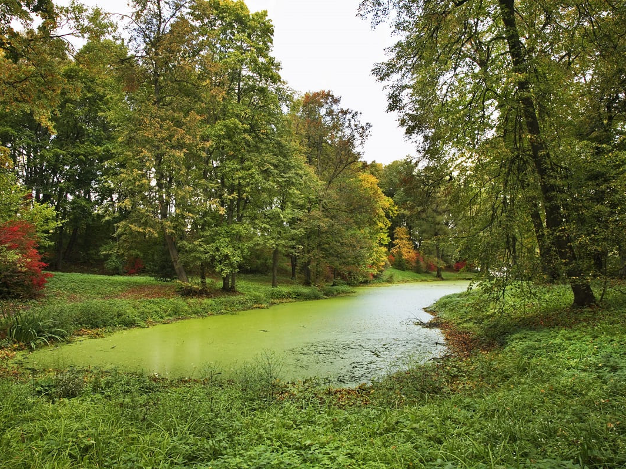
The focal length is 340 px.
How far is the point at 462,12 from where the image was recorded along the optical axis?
5.92 m

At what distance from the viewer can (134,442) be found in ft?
8.34

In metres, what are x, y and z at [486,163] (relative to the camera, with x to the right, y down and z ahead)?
(3.17, -1.30, 6.30)

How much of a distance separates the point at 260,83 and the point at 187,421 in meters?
13.1

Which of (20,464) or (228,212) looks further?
(228,212)

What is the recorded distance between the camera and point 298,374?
16.2 feet

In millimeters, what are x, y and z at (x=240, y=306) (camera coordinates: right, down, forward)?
(-2435, 2429, 11445)

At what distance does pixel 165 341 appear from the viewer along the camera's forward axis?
6.84 m

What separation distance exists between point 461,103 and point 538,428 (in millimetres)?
5481

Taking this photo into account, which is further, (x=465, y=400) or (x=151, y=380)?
(x=151, y=380)

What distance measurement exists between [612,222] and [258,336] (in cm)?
642

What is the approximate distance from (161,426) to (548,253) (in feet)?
20.6

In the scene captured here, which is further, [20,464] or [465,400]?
[465,400]

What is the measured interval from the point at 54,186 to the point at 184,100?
1151 cm

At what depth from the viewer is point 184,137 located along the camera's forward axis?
36.2 ft

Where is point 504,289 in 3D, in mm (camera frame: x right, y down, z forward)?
(3228, 935, 5841)

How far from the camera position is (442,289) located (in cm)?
1971

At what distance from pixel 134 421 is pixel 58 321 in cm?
527

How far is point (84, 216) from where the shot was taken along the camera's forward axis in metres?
18.5

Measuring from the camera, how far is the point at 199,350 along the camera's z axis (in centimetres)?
620

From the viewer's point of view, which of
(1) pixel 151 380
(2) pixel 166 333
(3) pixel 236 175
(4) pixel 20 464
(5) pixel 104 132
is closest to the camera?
(4) pixel 20 464

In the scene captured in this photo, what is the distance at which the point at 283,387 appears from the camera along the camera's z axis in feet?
13.9

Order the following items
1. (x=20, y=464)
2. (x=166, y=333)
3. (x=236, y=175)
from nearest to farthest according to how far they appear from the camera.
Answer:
(x=20, y=464) → (x=166, y=333) → (x=236, y=175)
